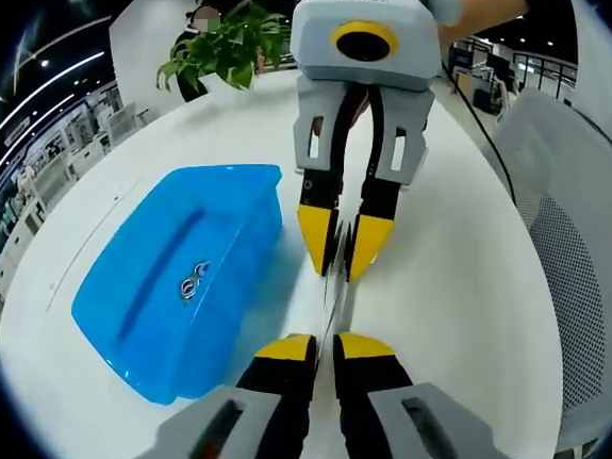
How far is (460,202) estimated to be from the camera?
0.19 meters

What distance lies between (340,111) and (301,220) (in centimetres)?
7.2

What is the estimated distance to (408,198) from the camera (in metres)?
0.20

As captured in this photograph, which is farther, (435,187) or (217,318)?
(435,187)

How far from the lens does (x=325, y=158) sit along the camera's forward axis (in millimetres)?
128

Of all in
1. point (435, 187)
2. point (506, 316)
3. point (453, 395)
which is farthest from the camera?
point (435, 187)

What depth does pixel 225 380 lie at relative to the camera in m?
0.11

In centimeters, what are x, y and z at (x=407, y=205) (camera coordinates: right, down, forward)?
(9.5, -2.4, 19.6)

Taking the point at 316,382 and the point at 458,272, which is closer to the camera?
the point at 316,382

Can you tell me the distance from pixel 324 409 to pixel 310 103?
0.17 metres

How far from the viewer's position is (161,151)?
41.0 cm

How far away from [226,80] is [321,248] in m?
0.57

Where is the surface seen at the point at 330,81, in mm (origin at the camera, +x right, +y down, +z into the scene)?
(13, -90, 114)

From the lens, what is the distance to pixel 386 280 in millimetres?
144

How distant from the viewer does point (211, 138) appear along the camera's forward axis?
1.288 feet

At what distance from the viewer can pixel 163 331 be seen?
12.7cm

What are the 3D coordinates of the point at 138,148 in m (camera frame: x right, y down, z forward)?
(-0.501, -0.239, 0.498)

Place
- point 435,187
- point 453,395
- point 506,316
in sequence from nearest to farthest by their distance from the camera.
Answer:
point 453,395
point 506,316
point 435,187

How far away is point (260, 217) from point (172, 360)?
4.02 inches

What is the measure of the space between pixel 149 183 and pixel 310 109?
31.7cm

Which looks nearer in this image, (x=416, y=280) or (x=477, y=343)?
(x=477, y=343)

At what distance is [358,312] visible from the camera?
0.13 metres

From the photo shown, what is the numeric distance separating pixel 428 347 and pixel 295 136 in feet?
0.50
